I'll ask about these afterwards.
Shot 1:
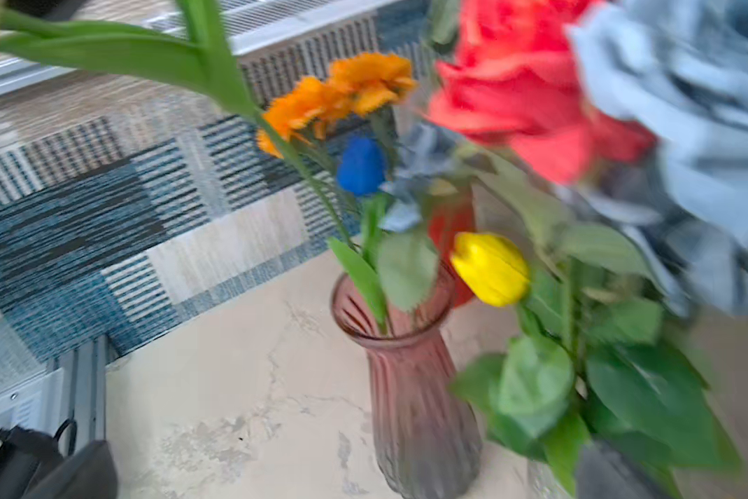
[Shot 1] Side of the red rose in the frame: right.
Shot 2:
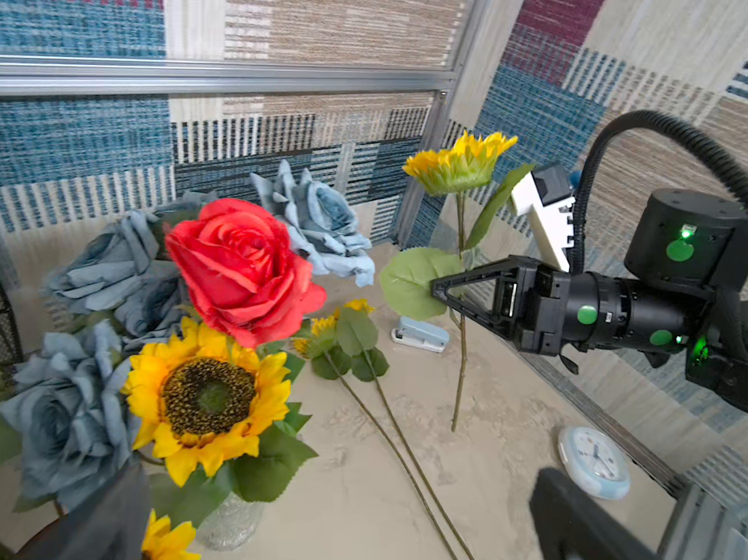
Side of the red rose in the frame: left.
